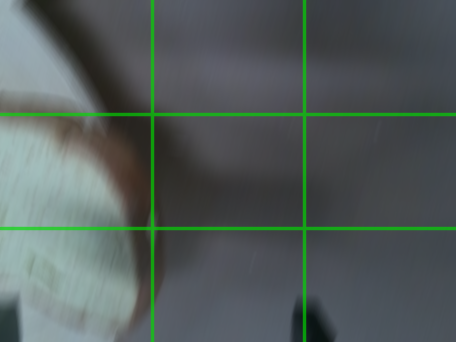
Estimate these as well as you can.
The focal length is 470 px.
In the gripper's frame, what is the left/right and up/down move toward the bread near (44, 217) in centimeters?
left: 6.0 centimetres / up: 1.8 centimetres

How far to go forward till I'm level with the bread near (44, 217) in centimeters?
6.5 centimetres

